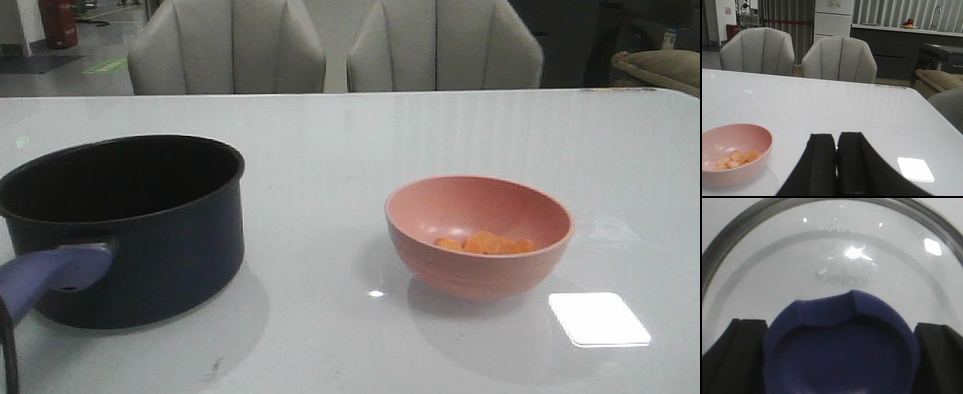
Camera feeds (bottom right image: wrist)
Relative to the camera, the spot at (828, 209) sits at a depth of 7.3 in.
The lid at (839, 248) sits 7.4 in from the camera.
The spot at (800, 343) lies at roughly 3.8 in from the camera.
